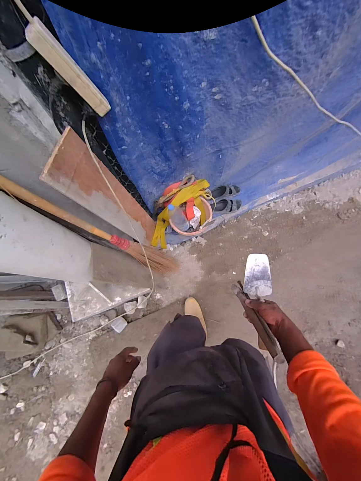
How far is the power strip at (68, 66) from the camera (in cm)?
46.0
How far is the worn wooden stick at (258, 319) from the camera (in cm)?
53.0
